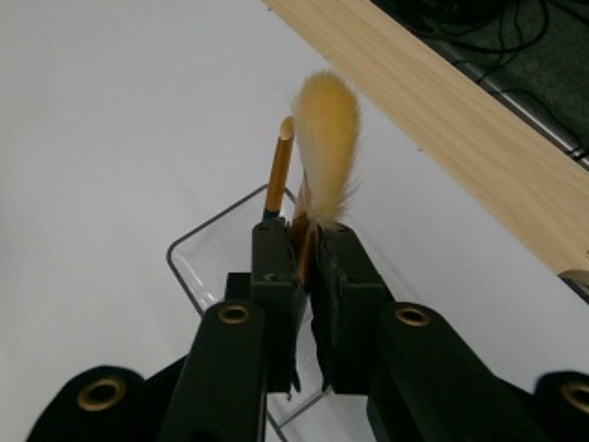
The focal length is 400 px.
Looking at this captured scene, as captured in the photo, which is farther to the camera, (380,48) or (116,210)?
(380,48)

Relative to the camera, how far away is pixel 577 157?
1.14 meters

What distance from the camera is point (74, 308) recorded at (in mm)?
262

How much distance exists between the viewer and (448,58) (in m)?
1.30

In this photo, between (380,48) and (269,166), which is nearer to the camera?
(269,166)

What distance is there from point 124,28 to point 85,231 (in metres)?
0.22

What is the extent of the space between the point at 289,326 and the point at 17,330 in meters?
0.26

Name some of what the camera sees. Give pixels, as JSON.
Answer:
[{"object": "brush", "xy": [324, 139]}, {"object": "clear holder", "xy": [208, 251]}]

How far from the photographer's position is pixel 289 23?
402 millimetres

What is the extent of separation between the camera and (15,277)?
27.3 centimetres

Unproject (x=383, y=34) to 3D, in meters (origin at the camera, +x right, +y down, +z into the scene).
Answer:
(0.085, -0.180, 0.393)

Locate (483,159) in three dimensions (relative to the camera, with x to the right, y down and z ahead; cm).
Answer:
(15.0, -5.0, 33.4)

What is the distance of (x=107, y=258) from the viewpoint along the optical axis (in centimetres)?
27.7

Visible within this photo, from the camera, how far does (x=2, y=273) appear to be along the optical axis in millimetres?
274

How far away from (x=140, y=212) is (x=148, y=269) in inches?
1.83

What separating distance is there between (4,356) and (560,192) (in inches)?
16.41

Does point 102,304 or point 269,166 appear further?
point 269,166

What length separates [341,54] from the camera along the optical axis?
38.3cm
